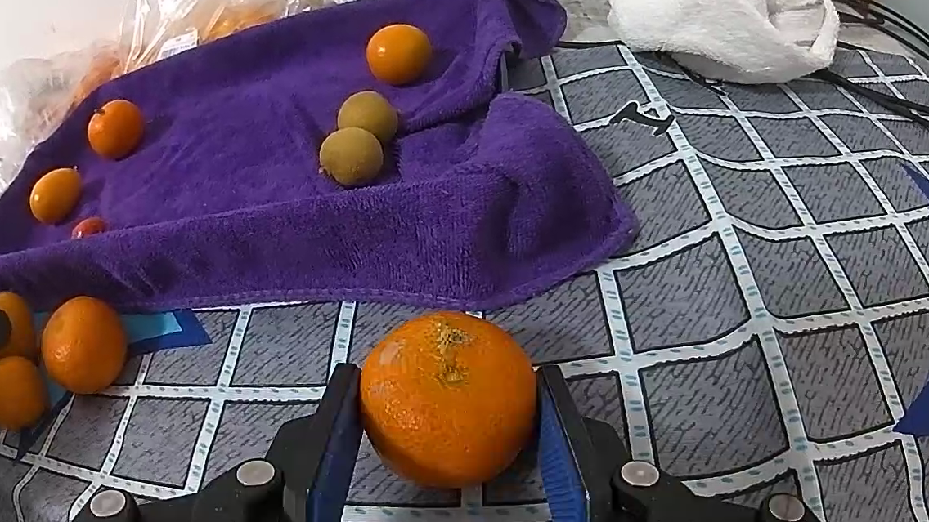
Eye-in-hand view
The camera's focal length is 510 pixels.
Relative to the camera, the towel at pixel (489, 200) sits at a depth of 141 millimetres.
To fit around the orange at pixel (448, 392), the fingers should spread 38 millimetres.
